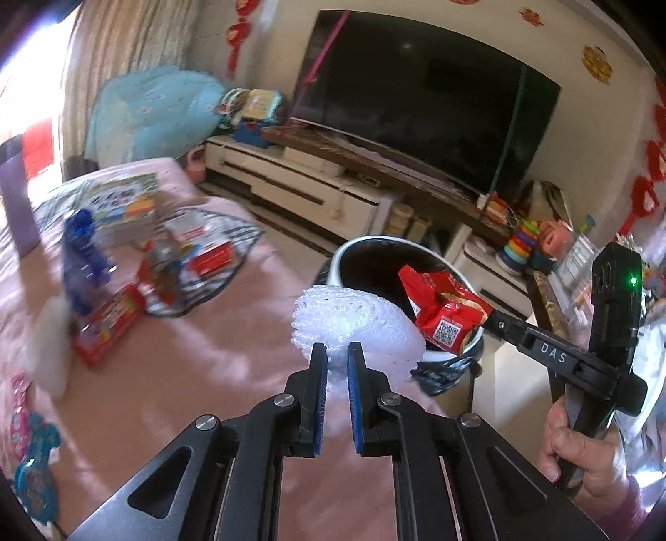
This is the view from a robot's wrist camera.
Of the surface at [257, 192] and the surface at [486, 181], which one is farther from the camera? -> The surface at [257, 192].
The surface at [283, 232] — depth? -> Around 121.1 cm.
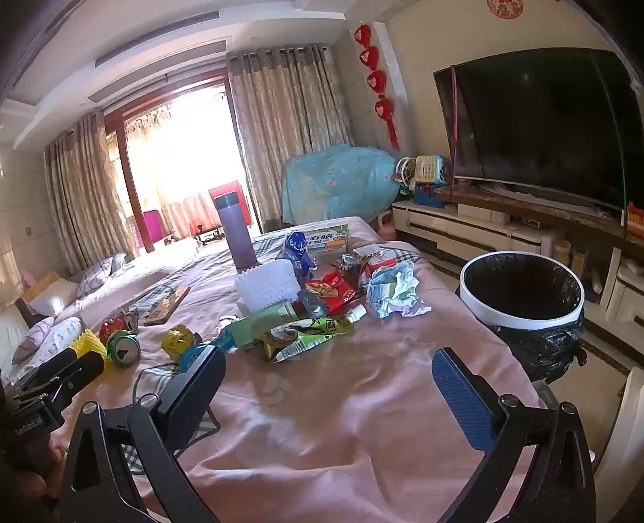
Of the surface at [206, 228] and the surface at [249, 177], which one is farther from the camera? -> The surface at [206, 228].
The surface at [360, 472] — depth? -> Around 14.6 cm.
